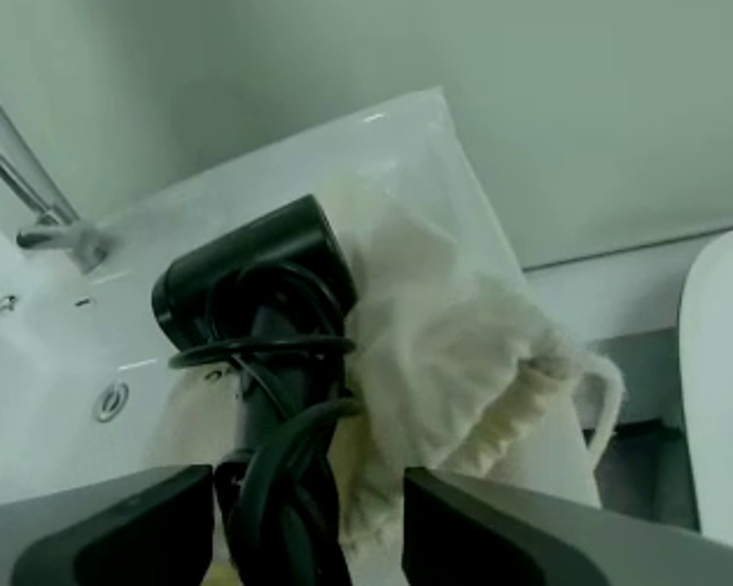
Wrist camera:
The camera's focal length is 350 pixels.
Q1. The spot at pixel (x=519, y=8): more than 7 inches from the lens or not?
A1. yes

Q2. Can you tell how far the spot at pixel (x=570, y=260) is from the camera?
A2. 24.6 inches

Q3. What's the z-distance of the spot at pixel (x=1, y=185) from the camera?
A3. 18.1 inches

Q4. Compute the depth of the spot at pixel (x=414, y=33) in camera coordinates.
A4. 15.8 inches

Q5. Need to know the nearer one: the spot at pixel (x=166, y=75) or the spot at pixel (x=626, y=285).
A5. the spot at pixel (x=166, y=75)

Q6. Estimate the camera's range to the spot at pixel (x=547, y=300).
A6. 23.5 inches

